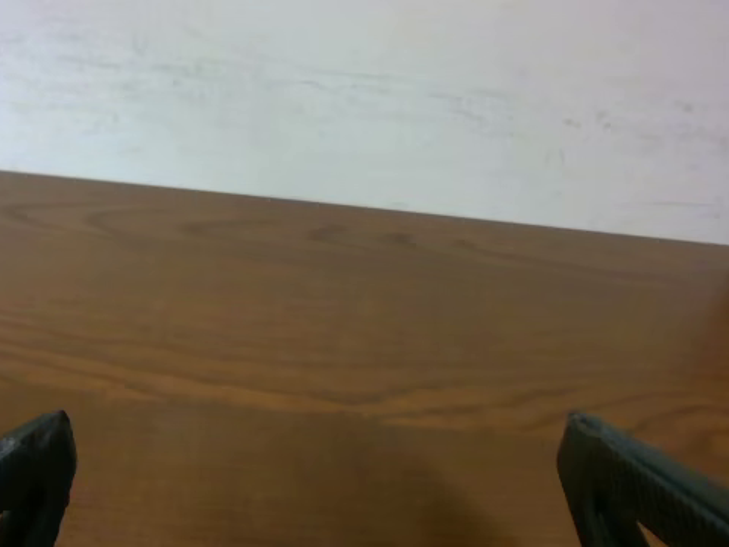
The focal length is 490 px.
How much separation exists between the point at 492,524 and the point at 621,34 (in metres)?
0.509

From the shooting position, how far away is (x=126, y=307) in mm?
382

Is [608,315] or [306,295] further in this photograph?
[608,315]

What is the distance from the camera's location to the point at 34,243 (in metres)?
0.440

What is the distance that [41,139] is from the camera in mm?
552

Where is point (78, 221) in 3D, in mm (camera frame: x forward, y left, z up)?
(488, 301, 55)

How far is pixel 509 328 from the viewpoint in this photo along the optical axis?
1.442 feet

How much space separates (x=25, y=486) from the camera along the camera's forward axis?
2.95 inches

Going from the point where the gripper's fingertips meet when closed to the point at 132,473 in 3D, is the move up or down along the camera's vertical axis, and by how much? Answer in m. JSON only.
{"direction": "down", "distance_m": 0.077}

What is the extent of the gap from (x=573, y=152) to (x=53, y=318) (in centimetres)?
56.7

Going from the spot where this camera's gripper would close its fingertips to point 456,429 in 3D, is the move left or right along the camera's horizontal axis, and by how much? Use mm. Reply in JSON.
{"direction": "right", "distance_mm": 69}

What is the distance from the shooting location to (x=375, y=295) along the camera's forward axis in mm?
453

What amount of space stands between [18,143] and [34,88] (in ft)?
0.241

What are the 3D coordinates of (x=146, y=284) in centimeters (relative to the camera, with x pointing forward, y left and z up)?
(41.3, 19.0, -1.0)

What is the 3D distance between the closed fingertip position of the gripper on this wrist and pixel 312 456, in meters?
0.212

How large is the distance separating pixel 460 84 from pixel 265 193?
0.258 m

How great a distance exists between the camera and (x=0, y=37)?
1.628 ft

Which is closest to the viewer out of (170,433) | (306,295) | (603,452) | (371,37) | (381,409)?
(603,452)

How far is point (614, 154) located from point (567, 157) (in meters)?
0.054

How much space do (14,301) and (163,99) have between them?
0.941 ft

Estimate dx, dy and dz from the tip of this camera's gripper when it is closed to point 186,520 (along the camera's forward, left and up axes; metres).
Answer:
(0.150, 0.082, -0.093)

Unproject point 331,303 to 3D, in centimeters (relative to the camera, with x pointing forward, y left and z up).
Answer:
(43.3, 3.0, -2.6)

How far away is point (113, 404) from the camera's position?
297 mm

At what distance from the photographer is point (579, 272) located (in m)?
0.551

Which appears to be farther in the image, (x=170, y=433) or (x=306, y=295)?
(x=306, y=295)

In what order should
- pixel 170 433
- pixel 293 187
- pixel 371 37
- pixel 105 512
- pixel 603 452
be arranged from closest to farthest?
pixel 603 452 → pixel 105 512 → pixel 170 433 → pixel 371 37 → pixel 293 187

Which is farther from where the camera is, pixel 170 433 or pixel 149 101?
pixel 149 101
